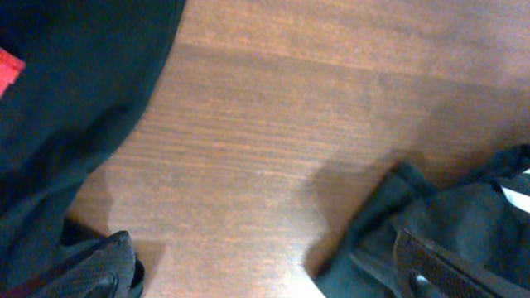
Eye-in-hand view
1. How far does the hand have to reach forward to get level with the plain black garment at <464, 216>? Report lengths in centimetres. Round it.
10 cm
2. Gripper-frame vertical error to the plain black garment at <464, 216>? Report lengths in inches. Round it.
3 in down
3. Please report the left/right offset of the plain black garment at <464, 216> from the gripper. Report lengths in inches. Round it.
7 in right
